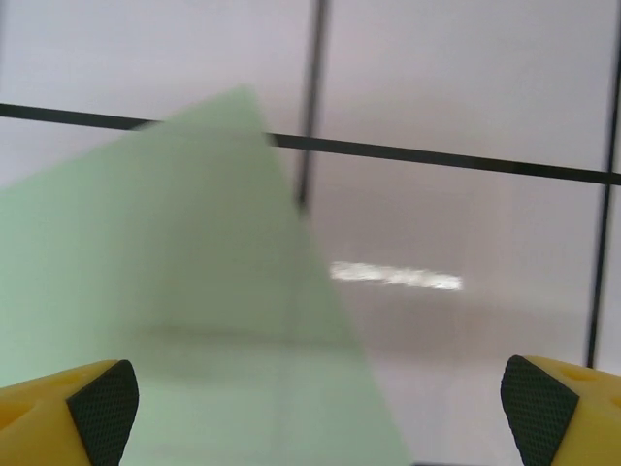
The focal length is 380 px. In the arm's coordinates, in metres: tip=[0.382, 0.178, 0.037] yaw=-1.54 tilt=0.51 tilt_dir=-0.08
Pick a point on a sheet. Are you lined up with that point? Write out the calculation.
Sheet: pixel (175, 320)
Where the gripper would land: (312, 349)
Error right in the picture ≈ -0.043 m
Error up in the picture ≈ 0.009 m
Picture right, in the arm's axes = (cos(yaw), sin(yaw)) = (cos(-1.54), sin(-1.54)) = (0.031, -1.000)
Picture up, in the arm's axes = (-sin(yaw), cos(yaw)) = (1.000, 0.031)
Move = error right × picture right + error up × picture up = -0.043 × (0.031, -1.000) + 0.009 × (1.000, 0.031) = (0.008, 0.043) m
Goal = tip + move = (0.382, 0.178) + (0.008, 0.043) = (0.390, 0.221) m
Length of the move = √(0.008² + 0.043²) = 0.044 m
Lined up (within 0.02 m)? 0.044 ≥ 0.02, so no
